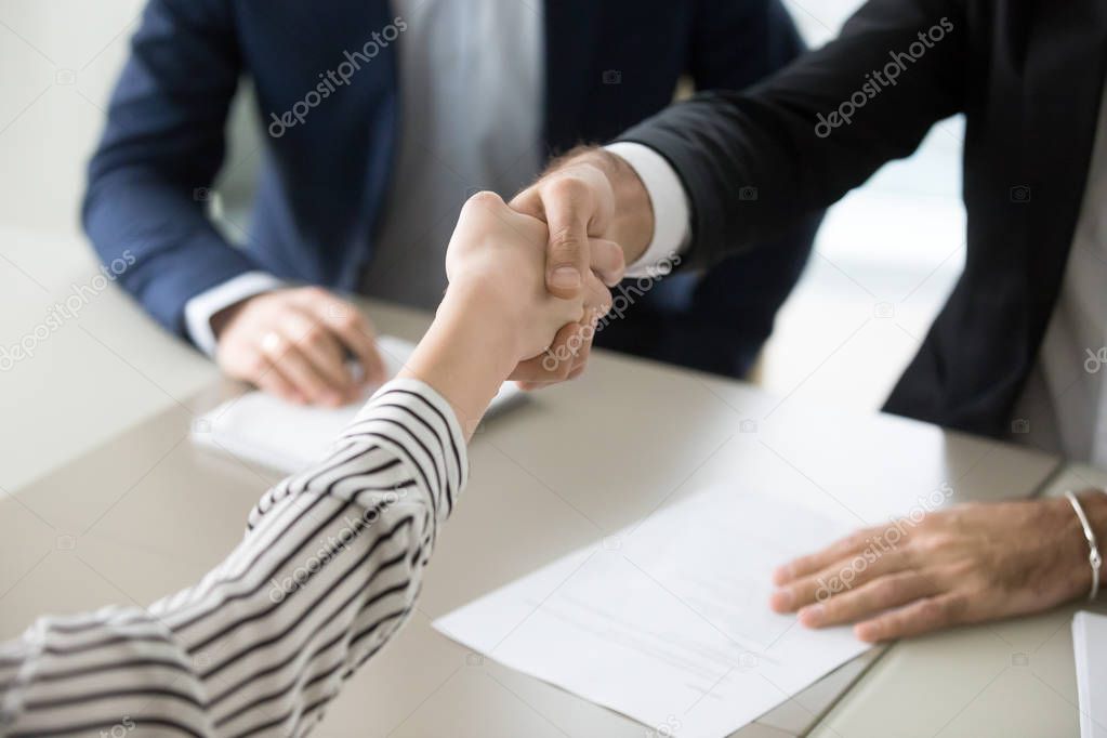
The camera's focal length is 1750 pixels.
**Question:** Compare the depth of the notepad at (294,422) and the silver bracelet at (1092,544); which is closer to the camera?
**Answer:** The silver bracelet.

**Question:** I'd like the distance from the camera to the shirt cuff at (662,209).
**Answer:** 111.8 cm.

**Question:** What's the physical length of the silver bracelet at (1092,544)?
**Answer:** 6.1 cm.

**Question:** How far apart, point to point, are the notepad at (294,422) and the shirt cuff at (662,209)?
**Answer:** 27.9 cm.

